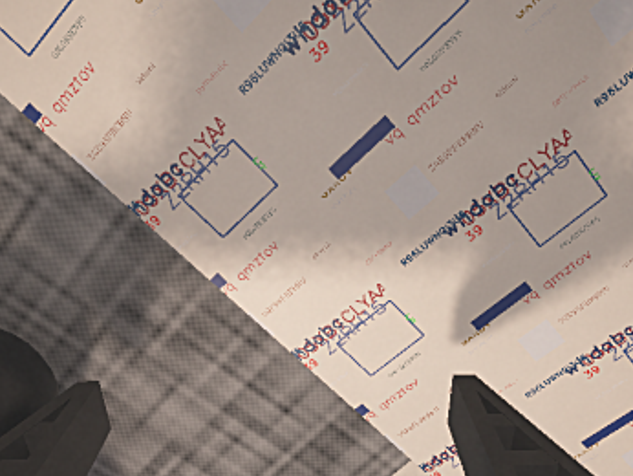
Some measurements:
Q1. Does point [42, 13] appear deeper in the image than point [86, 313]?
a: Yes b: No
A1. b: No

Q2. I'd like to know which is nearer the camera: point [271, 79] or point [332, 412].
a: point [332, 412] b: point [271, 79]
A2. b: point [271, 79]

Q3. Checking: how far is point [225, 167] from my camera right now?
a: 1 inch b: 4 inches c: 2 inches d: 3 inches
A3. b: 4 inches

